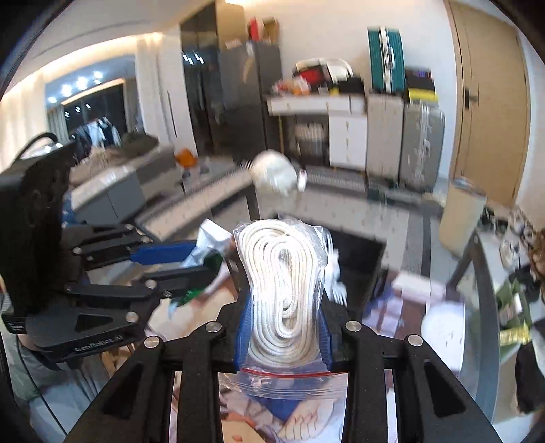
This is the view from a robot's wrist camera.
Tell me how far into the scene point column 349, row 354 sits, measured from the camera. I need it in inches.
It's about 2.6 in away.
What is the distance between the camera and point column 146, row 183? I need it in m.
Maybe 1.489 m.
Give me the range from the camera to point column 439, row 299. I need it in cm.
23.9 cm or so.
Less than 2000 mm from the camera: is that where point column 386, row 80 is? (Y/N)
Y
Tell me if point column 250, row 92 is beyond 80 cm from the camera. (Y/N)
Y
